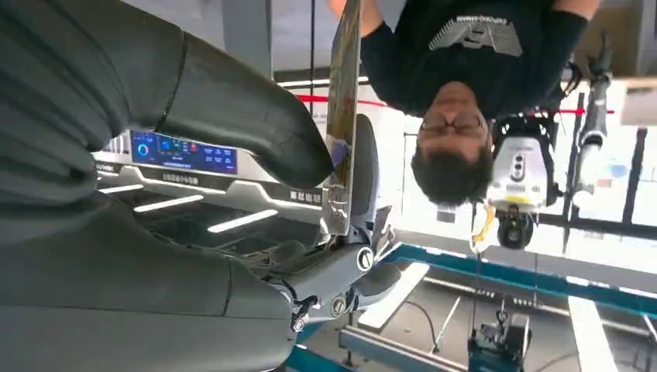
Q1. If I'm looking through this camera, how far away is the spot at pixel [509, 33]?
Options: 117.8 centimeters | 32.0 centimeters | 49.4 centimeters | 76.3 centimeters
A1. 76.3 centimeters

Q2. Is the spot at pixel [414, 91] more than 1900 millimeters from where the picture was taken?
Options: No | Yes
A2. No

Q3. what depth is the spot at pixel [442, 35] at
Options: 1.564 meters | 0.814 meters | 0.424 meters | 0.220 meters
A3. 0.814 meters

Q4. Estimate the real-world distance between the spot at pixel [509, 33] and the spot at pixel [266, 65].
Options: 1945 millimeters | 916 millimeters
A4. 916 millimeters

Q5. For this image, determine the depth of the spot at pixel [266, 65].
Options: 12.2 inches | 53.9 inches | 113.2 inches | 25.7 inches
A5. 53.9 inches

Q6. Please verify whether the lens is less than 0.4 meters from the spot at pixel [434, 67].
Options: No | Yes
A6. No

